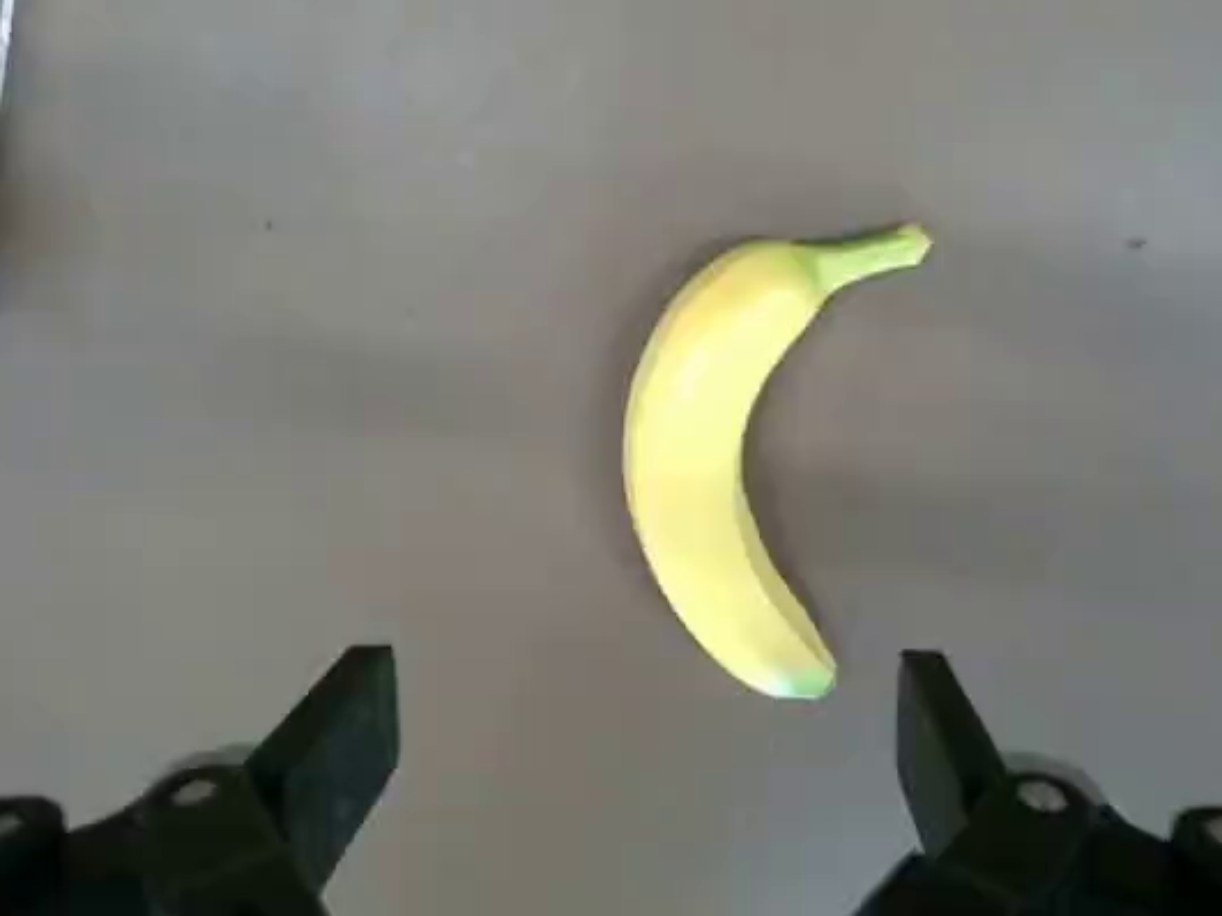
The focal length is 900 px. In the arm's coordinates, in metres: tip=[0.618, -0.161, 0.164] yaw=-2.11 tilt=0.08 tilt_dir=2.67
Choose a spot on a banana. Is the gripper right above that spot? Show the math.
Banana: at (732, 454)
Going straight down, the gripper lands at: (678, 445)
Error right in the picture ≈ 0.018 m
Error up in the picture ≈ -0.004 m
Picture right, in the arm's axes = (cos(yaw), sin(yaw)) = (cos(-2.11), sin(-2.11)) = (-0.513, -0.858)
Picture up, in the arm's axes = (-sin(yaw), cos(yaw)) = (0.858, -0.513)
Move = error right · picture right + error up · picture up = 0.018 · (-0.513, -0.858) + (-0.004) · (0.858, -0.513) = (-0.013, -0.013) m
Target = tip + move = (0.618, -0.161) + (-0.013, -0.013) = (0.605, -0.174) m
Length of the move = √((-0.013)² + (-0.013)²) = 0.018 m
Lined up (within 0.02 m)? 0.018 < 0.02, so yes
